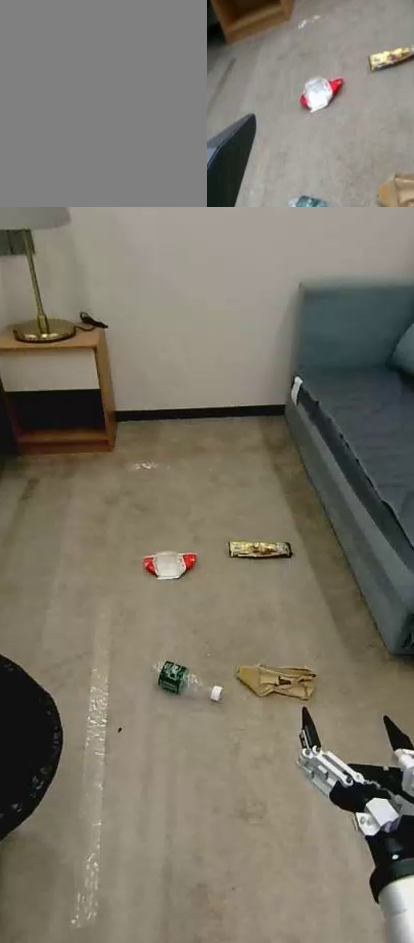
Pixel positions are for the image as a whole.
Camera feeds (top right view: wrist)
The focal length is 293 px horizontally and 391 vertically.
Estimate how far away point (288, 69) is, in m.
1.295
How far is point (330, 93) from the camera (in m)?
1.009
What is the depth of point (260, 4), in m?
1.905
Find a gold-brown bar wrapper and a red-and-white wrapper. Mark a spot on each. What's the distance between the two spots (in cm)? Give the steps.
Gold-brown bar wrapper: pixel (397, 55), depth ≈ 105.2 cm
Red-and-white wrapper: pixel (320, 92), depth ≈ 101.7 cm
Offset across the image ≈ 29.0 cm
Depth offset = 105.2 − 101.7 = 3.5 cm
Total distance = √(offset across the image² + depth offset²) = √(29.0² + 3.5²) = 29.2 cm
